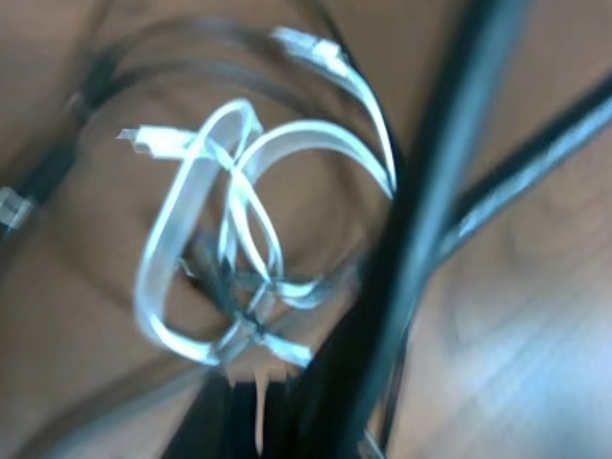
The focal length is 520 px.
depth at the point at (70,77) (cm): 20.5
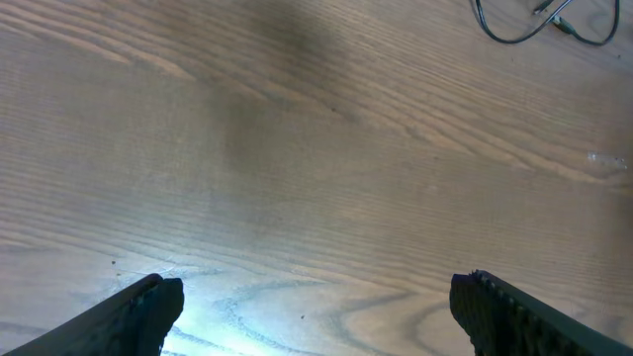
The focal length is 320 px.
depth at the point at (193,187) (cm): 31.6
